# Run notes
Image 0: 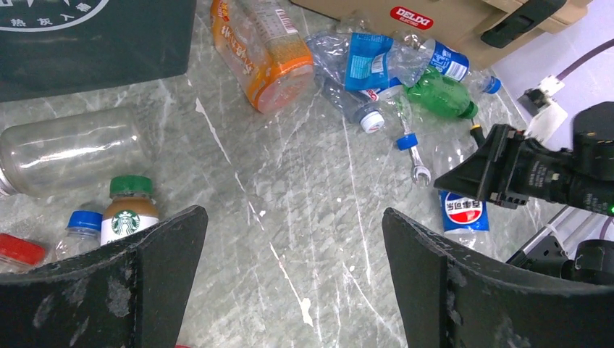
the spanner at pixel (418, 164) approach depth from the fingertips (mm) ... 255
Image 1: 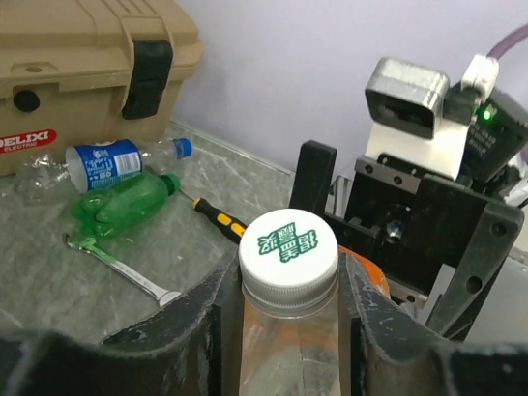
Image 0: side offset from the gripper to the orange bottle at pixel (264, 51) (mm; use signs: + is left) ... +44
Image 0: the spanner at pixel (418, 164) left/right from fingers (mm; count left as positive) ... -186
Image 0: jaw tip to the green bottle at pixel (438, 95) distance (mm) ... 449
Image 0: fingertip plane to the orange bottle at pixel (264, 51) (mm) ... 251
